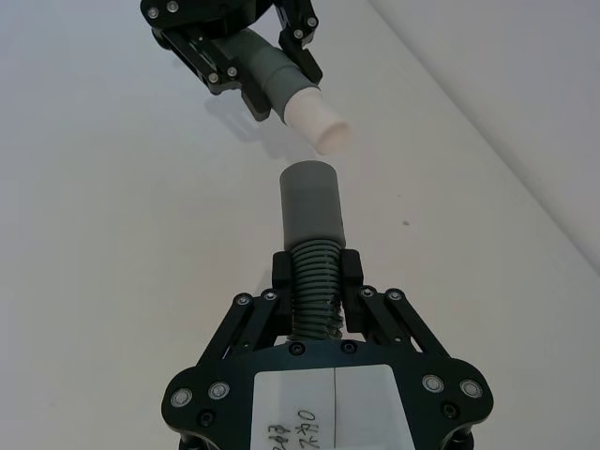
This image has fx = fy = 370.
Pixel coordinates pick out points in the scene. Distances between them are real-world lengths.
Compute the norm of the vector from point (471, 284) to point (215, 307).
distance from point (471, 284) to point (215, 307) is roughly 21.7 cm
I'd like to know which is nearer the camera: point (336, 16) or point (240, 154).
In this photo, of point (336, 16) and point (240, 154), the one closer to the camera is point (240, 154).
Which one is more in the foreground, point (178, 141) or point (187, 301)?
Of point (178, 141) and point (187, 301), the one in front from the camera's view is point (187, 301).
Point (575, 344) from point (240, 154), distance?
The distance of point (575, 344) from point (240, 154) is about 33.4 cm.
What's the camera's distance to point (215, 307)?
Measured from the camera, point (215, 307) is 29.0 cm away.
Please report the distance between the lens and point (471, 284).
Point (471, 284) is at a depth of 31.7 cm.
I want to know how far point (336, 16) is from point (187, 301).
As the crow flies, point (336, 16) to point (187, 301) is 41.8 cm.
